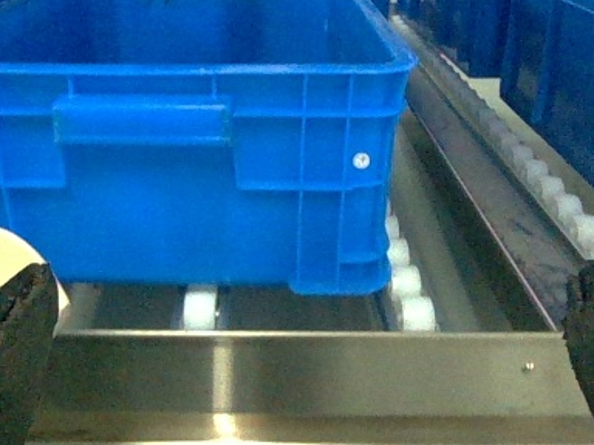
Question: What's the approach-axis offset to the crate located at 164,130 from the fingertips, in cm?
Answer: Roughly 23.9 cm

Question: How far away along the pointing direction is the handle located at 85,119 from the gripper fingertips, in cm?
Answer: Roughly 24.0 cm

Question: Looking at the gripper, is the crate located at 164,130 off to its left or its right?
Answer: Left

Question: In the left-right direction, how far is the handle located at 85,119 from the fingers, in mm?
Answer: 107 mm left

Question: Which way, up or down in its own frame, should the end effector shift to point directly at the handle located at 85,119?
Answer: Down

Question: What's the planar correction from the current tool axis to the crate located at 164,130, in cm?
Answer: 6.1 cm left and 10.1 cm down

